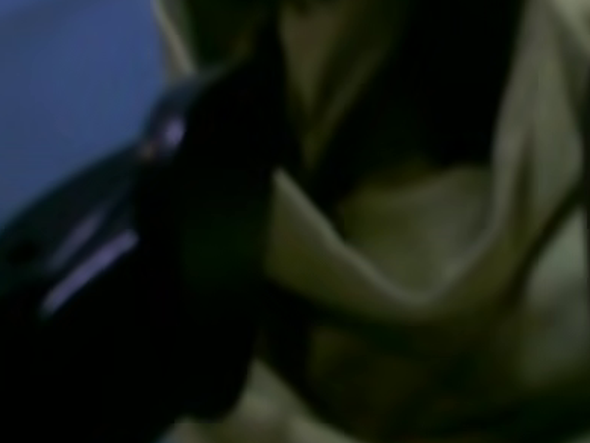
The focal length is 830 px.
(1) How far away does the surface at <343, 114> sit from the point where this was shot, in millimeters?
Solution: It's about 187 mm away.
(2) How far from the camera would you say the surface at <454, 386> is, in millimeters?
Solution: Close to 174 mm.
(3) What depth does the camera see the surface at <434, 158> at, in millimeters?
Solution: Looks like 186 mm.
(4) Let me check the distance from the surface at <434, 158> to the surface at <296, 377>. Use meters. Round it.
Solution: It's about 0.06 m.
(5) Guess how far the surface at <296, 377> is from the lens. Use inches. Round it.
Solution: Close to 7 in.
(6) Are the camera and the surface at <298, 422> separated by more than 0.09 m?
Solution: Yep.
